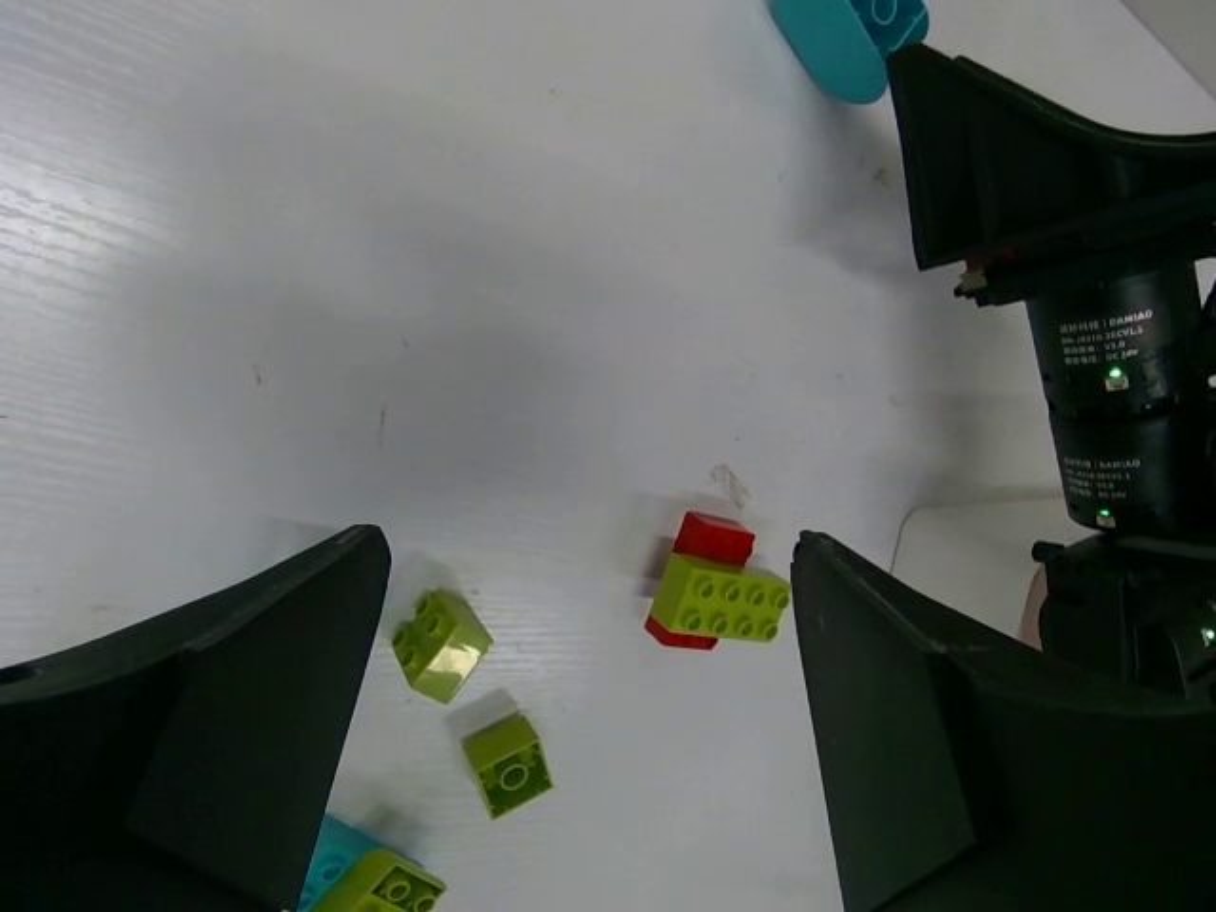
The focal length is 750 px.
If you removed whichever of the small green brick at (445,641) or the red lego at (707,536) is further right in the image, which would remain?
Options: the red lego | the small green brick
the small green brick
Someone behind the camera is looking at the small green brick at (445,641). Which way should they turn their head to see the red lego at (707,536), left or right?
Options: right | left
right
